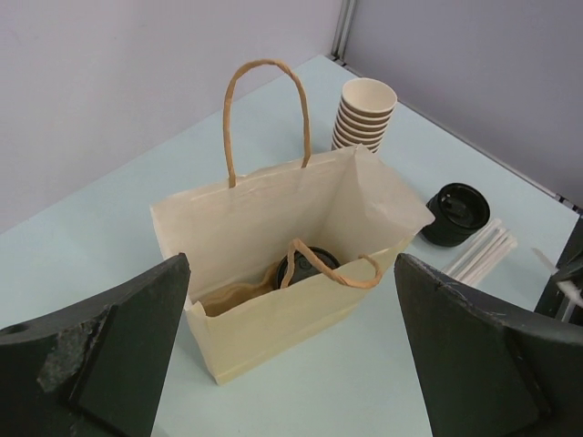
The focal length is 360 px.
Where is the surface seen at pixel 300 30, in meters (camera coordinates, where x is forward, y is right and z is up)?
(0.791, 0.016, 0.408)

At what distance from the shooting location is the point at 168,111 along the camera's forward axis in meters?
0.65

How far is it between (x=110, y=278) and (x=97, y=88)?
0.909ft

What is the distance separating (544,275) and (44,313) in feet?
2.63

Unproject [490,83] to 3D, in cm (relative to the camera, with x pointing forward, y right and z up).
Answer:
(75.7, 42.4, 28.0)

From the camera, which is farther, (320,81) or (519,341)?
(320,81)

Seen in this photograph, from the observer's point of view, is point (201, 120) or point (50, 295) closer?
point (50, 295)

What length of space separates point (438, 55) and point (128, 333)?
0.89 m

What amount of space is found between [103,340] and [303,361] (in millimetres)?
445

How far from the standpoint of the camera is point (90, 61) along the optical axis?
483 mm

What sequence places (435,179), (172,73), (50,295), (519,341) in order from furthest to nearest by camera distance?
(435,179)
(172,73)
(50,295)
(519,341)

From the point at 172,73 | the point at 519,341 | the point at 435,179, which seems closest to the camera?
the point at 519,341

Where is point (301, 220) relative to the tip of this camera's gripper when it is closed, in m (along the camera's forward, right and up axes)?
(0.295, 0.012, 0.010)

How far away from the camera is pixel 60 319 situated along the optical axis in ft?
0.27

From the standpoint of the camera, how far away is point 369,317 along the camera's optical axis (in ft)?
1.76

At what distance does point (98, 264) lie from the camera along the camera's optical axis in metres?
0.54

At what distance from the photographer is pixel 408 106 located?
91.1 cm

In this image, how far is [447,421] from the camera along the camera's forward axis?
0.10 m

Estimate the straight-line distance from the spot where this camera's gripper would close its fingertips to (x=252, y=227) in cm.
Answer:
25.6

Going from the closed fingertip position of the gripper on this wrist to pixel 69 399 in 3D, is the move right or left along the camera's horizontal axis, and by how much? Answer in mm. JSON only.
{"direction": "left", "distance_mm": 44}

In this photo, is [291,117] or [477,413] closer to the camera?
[477,413]

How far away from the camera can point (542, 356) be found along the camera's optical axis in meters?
0.06

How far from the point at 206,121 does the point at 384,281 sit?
468 mm

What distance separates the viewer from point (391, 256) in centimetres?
32.5

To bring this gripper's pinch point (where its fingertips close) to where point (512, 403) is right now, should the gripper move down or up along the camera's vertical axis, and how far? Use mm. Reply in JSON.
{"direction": "down", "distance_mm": 21}

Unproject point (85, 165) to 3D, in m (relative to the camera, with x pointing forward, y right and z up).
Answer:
(0.581, -0.341, 0.080)
